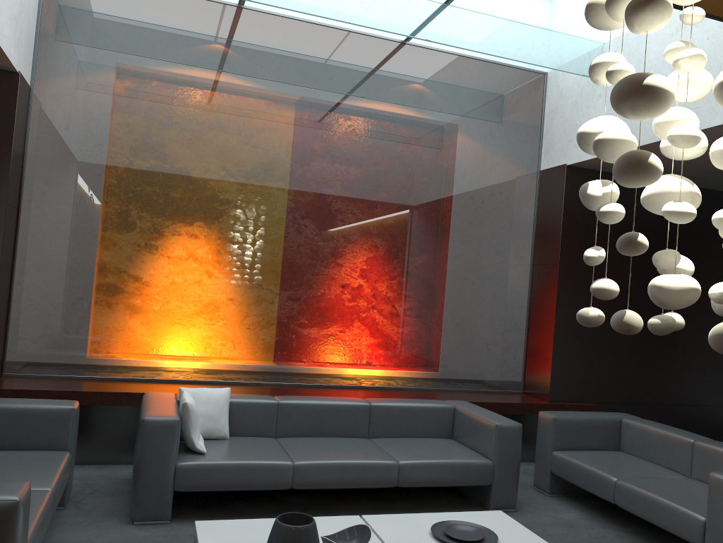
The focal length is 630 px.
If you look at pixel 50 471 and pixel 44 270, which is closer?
pixel 50 471

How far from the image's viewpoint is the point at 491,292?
6.63 m

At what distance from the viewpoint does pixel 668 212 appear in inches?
64.1

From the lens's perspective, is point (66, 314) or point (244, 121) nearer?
point (66, 314)

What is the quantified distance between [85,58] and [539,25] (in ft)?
13.2

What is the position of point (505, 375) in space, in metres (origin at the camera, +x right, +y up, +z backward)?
(1.54, -1.10, -6.68)

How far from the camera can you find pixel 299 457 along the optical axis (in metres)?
4.27

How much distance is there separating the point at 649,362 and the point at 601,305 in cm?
87

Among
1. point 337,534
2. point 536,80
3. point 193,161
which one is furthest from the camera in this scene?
point 536,80

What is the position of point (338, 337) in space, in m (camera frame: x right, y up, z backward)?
(-0.22, -0.64, -6.10)

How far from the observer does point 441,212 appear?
6446mm

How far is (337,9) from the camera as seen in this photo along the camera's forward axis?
5.14 m

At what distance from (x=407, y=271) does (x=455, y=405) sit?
1569 millimetres

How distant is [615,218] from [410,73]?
499 cm

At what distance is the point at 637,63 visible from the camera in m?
5.53

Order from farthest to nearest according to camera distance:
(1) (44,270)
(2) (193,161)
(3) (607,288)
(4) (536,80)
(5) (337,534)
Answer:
1. (4) (536,80)
2. (2) (193,161)
3. (1) (44,270)
4. (5) (337,534)
5. (3) (607,288)

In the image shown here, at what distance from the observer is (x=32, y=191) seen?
526 centimetres

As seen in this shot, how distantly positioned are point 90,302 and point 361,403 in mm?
2492

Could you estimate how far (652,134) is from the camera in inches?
208

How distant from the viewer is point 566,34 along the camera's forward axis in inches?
230

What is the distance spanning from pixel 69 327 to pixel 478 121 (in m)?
4.43

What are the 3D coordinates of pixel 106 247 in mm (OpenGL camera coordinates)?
(-2218, 212, -5441)

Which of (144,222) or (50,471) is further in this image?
(144,222)
